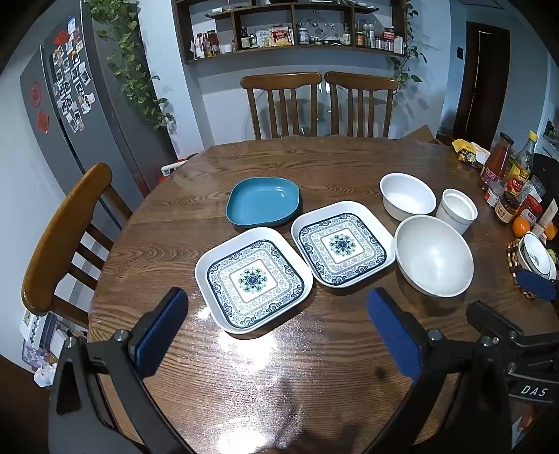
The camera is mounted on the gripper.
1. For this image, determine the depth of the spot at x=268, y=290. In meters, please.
Close to 0.295m.
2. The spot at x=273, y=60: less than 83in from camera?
Yes.
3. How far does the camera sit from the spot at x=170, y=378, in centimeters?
About 20.8cm from the camera.
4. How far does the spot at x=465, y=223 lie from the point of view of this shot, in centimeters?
Looks like 27.7cm.
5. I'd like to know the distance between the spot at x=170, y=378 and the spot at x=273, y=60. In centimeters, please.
The distance is about 144.9cm.
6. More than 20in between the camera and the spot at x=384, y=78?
Yes.
